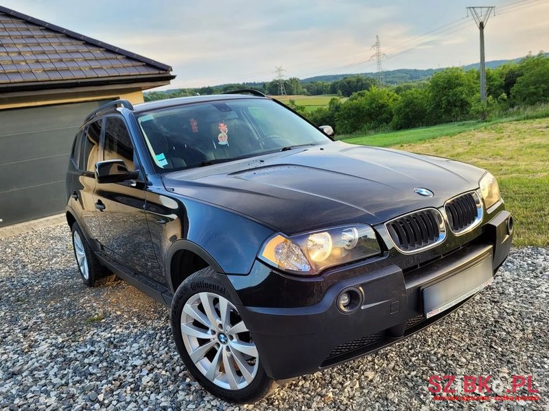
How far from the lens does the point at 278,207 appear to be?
2332mm

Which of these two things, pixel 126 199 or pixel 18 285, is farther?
pixel 18 285

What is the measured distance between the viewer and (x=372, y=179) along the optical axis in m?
2.66

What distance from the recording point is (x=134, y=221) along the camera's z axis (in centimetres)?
335

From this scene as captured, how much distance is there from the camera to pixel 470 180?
2.82m

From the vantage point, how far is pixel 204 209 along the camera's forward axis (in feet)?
8.42

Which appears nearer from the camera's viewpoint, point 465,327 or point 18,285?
point 465,327

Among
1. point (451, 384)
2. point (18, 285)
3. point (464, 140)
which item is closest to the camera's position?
point (451, 384)

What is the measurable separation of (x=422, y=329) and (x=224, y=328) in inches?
42.0

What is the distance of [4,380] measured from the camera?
3.28 meters

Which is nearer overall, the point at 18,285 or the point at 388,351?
the point at 388,351

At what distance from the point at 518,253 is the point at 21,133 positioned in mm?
9203

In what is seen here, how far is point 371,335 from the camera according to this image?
7.36 ft

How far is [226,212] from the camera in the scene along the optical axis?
243cm

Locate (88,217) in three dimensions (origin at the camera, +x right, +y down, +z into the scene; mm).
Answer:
(-1819, 118, 4402)

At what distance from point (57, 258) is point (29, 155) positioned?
3.78 m

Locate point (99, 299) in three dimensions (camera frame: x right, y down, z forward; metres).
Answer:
(-1.81, 0.98, 4.64)

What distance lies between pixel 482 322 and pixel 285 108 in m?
2.60

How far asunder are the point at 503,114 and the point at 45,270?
1242 inches

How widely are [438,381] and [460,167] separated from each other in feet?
4.60

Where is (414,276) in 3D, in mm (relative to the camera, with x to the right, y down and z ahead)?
(714, 362, 2287)

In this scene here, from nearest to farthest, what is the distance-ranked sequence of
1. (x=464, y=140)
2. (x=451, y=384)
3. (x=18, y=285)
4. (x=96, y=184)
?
(x=451, y=384) → (x=96, y=184) → (x=18, y=285) → (x=464, y=140)

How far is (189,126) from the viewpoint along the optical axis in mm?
3594
